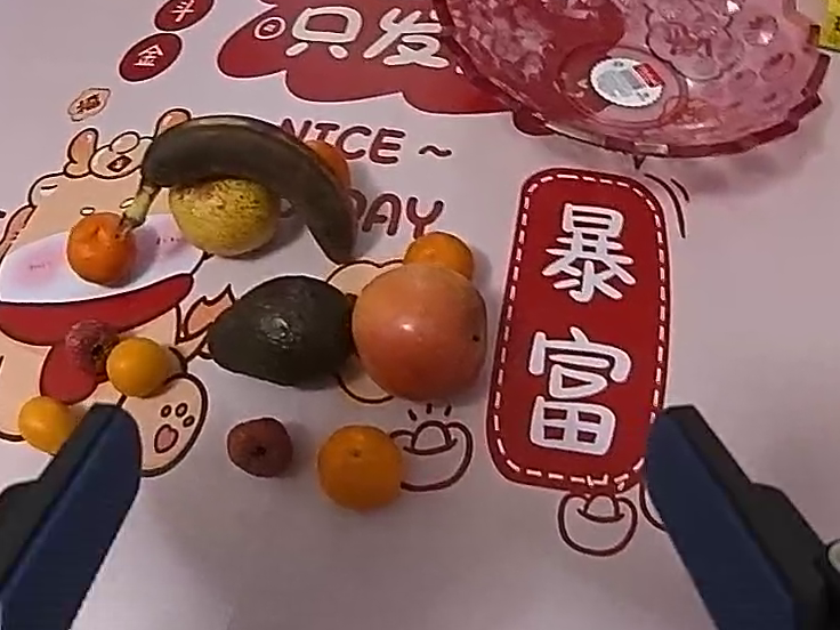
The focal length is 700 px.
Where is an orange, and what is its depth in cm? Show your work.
Location: (360, 467)
Opposite edges: (316, 468), (403, 468)
Apparent size = 403 - 316 = 87 px
Physical size ≈ 3.9 cm
Distance from the camera = focal length × physical size / apparent size = 700 × 3.9 / 87 = 31.4 cm
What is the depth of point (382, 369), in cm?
32.1
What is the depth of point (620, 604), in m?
0.274
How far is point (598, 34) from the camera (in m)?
0.514
